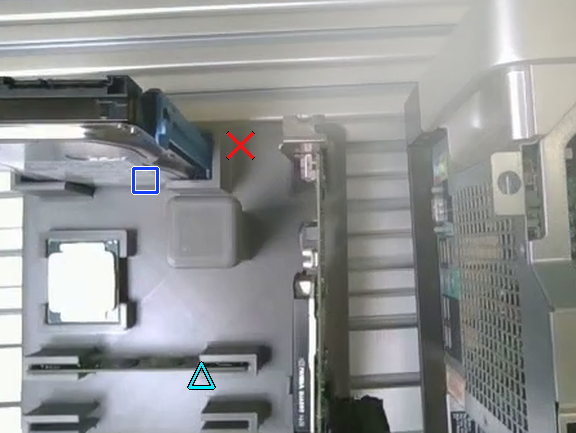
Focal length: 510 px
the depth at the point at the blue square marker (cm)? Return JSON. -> {"estimate_cm": 31.9}
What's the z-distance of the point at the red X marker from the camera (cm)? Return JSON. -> {"estimate_cm": 34.9}
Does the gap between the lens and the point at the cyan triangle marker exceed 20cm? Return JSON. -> {"estimate": true}
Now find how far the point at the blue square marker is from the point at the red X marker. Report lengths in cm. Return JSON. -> {"estimate_cm": 6.8}
